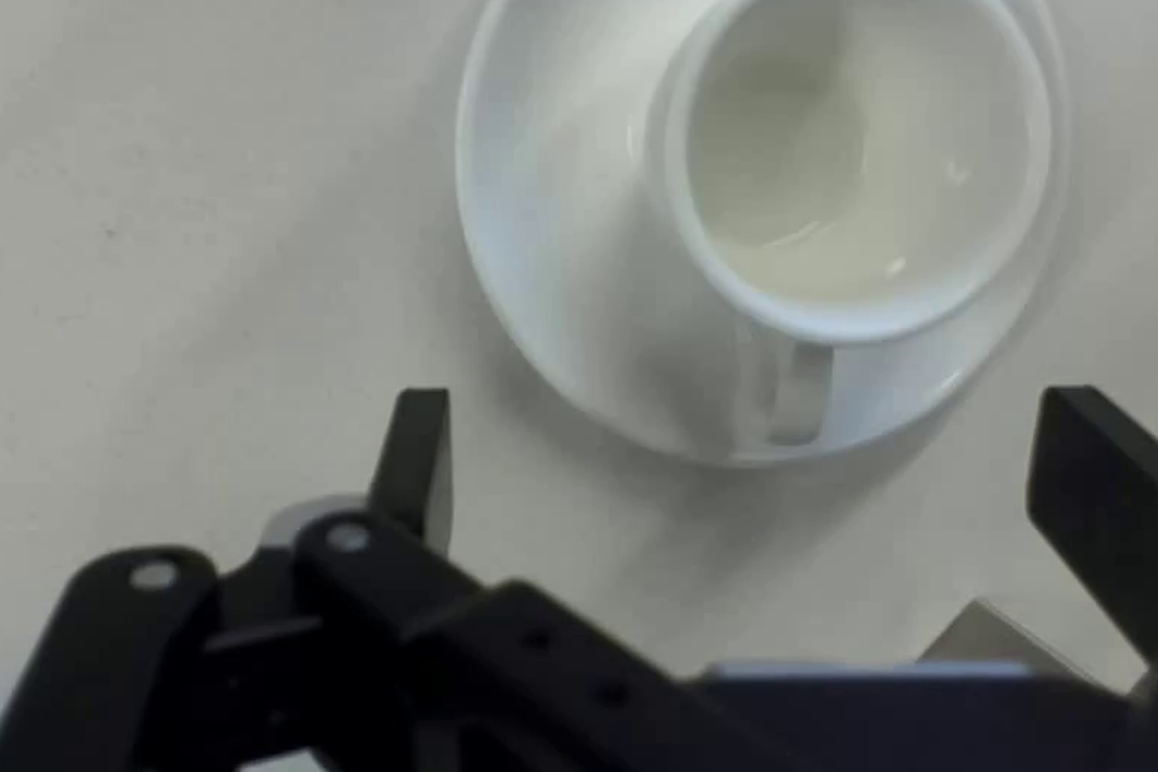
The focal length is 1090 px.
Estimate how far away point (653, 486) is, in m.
0.232
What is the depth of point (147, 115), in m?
0.205
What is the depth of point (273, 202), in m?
0.211
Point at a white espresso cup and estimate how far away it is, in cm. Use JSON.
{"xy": [851, 112], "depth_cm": 21.4}
